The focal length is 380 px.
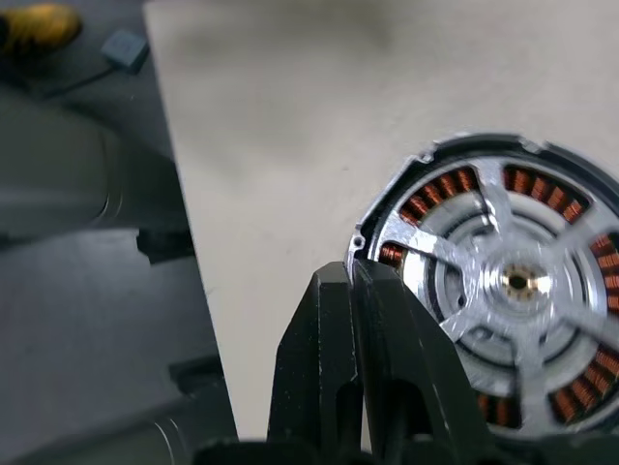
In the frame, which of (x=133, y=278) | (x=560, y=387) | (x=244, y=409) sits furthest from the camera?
(x=133, y=278)

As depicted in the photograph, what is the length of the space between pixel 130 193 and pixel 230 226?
229 millimetres

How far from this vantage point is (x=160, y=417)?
0.317 metres

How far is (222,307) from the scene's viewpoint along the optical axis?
0.140 meters

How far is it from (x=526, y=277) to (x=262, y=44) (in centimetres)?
13.2

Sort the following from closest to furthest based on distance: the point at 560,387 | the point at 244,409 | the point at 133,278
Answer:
the point at 560,387 < the point at 244,409 < the point at 133,278

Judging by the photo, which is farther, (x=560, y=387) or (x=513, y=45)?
(x=513, y=45)

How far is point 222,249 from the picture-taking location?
5.65 inches

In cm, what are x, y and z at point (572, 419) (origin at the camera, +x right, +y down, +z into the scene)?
(6.5, 4.5, 9.4)

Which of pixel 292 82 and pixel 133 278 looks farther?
pixel 133 278

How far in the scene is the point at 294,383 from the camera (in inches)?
2.41

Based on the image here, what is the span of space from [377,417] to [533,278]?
6.3 centimetres

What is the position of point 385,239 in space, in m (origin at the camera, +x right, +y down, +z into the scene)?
(0.021, 0.001, 0.107)

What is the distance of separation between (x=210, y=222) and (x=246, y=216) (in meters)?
0.014

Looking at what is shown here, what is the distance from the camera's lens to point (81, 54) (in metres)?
0.841

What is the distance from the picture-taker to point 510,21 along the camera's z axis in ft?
0.557

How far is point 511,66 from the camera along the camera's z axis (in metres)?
0.166

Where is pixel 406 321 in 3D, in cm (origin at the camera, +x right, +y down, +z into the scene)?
(1.8, 1.6, 7.0)

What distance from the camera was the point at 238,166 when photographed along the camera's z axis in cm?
14.9

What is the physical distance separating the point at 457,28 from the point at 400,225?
11.4 cm

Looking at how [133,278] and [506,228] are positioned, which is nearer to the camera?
[506,228]

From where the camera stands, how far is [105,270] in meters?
0.826

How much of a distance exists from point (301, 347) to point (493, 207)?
7.1 centimetres
